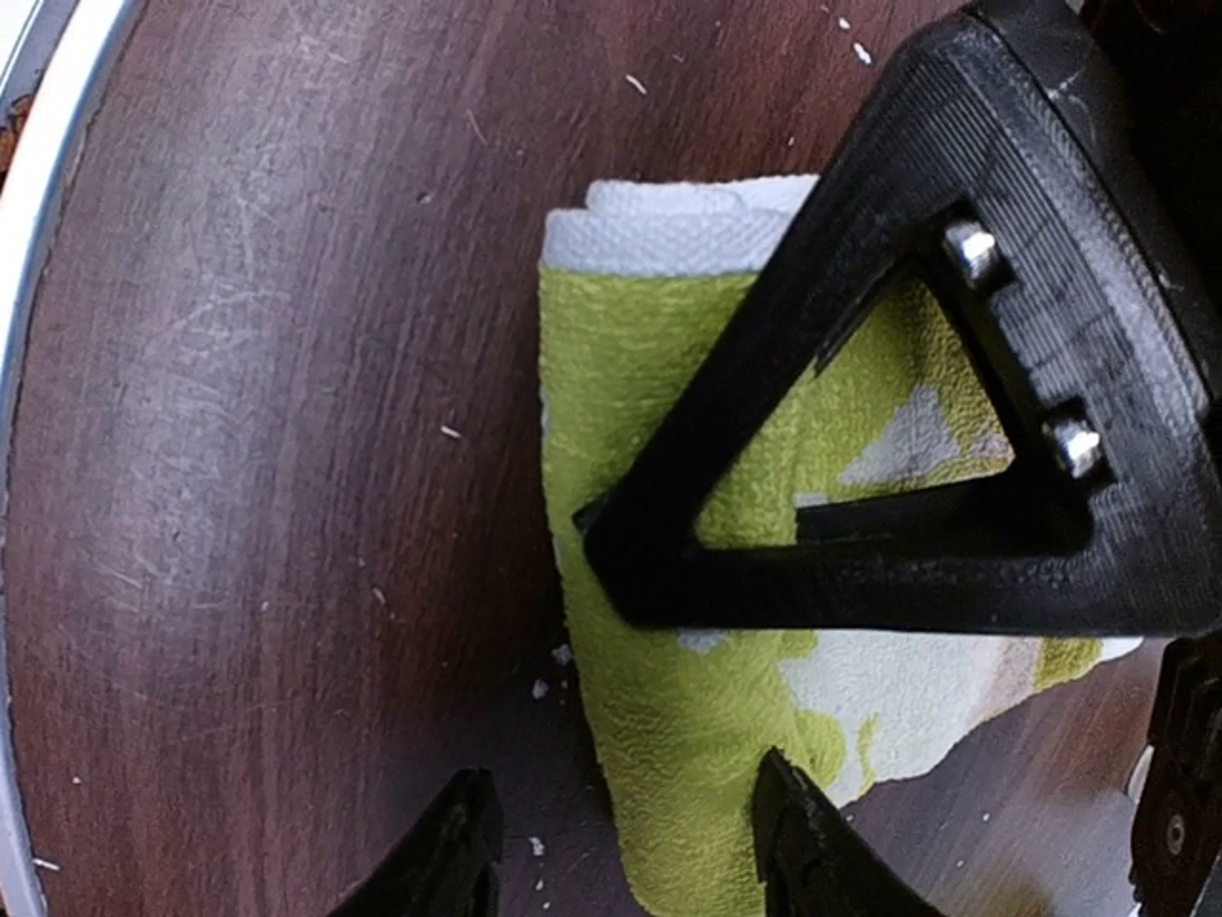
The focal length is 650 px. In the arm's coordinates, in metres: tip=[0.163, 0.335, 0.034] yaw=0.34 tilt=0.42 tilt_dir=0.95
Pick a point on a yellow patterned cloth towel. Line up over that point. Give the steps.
Yellow patterned cloth towel: pixel (646, 268)
Spot straight below the gripper: (617, 778)
Error right in the picture ≈ 0.001 m
Error up in the picture ≈ 0.078 m
Picture right, in the arm's axes = (cos(yaw), sin(yaw)) = (cos(0.34), sin(0.34)) = (0.943, 0.333)
Picture up, in the arm's axes = (-sin(yaw), cos(yaw)) = (-0.333, 0.943)
Move = error right × picture right + error up × picture up = 0.001 × (0.943, 0.333) + 0.078 × (-0.333, 0.943) = (-0.025, 0.074) m
Goal = tip + move = (0.163, 0.335) + (-0.025, 0.074) = (0.138, 0.409) m
Distance to move = √((-0.025)² + 0.074²) = 0.078 m
Lined up before the move (within 0.02 m)? 0.078 ≥ 0.02, so no
